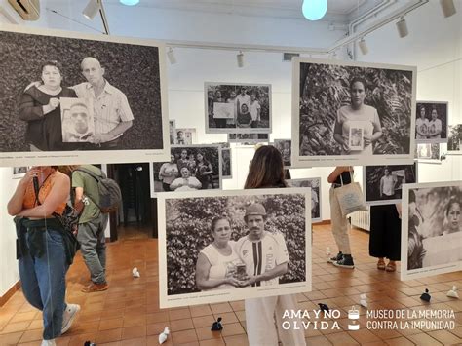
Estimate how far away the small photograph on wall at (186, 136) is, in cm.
486.7
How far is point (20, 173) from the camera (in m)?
1.197
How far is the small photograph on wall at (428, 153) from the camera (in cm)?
361.0
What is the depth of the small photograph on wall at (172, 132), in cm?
463.7
